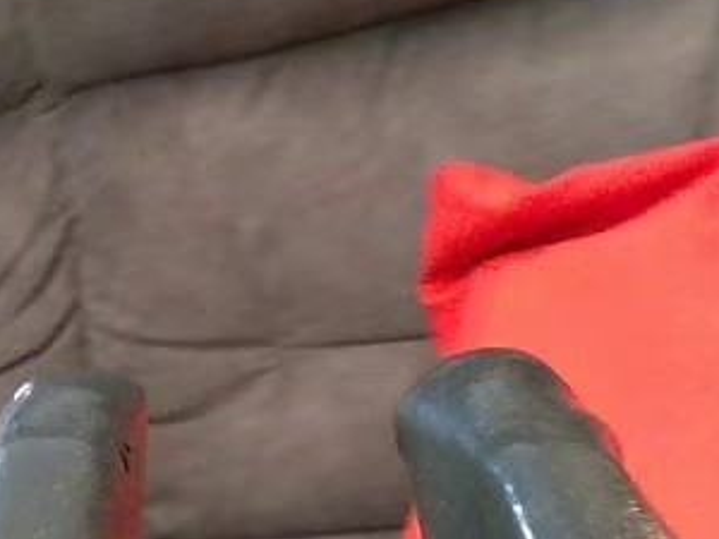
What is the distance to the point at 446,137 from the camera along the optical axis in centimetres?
56.0

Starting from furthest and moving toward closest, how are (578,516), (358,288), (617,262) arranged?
(358,288) → (617,262) → (578,516)

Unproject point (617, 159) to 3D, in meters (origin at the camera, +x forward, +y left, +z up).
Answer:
(0.536, -0.131, 0.056)

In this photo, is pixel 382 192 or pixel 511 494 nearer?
pixel 511 494

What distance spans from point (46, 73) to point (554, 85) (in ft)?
1.025

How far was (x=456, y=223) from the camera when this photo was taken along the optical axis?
54.0cm

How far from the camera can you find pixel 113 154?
615mm

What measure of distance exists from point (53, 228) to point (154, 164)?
90 mm

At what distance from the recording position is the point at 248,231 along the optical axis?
59.3 centimetres

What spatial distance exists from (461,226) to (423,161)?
49 mm

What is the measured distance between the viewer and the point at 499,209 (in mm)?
528

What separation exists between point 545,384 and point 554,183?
44.3 cm

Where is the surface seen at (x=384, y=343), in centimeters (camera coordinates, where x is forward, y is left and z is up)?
(58.9, -1.3, -4.4)

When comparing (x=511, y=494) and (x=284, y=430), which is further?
(x=284, y=430)

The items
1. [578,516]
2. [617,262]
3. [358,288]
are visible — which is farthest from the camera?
[358,288]

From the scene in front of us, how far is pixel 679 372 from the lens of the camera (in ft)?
1.418

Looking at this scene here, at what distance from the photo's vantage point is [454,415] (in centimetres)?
9.0

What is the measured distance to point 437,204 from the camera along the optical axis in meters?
0.549

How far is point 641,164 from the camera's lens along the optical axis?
20.45 inches

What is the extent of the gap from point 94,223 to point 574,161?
0.973 ft

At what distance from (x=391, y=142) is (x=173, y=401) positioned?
0.219 m

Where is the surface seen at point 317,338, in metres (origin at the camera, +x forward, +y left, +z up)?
(0.598, 0.027, -0.042)
